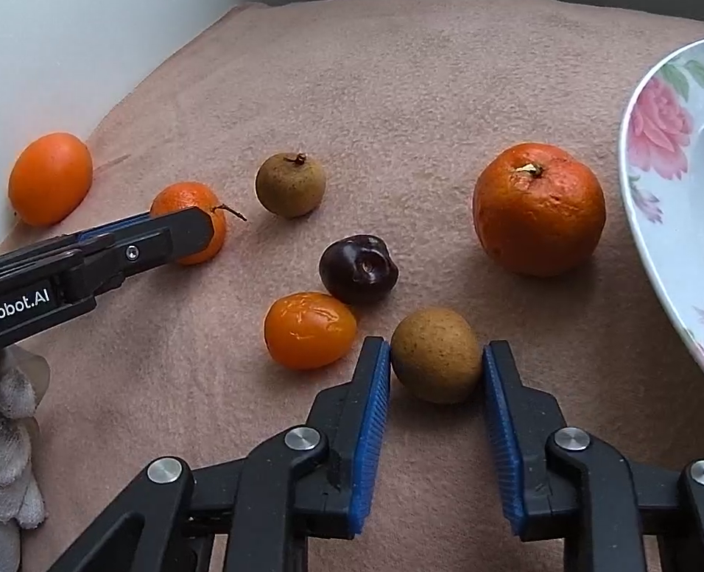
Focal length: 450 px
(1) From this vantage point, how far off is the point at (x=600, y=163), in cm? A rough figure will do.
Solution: Roughly 15 cm from the viewpoint.
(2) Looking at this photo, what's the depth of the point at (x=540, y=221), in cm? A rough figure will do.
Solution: 11 cm.
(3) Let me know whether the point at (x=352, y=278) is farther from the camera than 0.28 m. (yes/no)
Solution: no
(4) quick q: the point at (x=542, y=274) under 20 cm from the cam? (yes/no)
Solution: yes
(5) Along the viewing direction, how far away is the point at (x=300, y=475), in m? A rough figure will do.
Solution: Close to 0.08 m.
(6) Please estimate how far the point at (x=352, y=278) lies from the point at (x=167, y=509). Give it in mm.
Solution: Estimated: 92 mm.
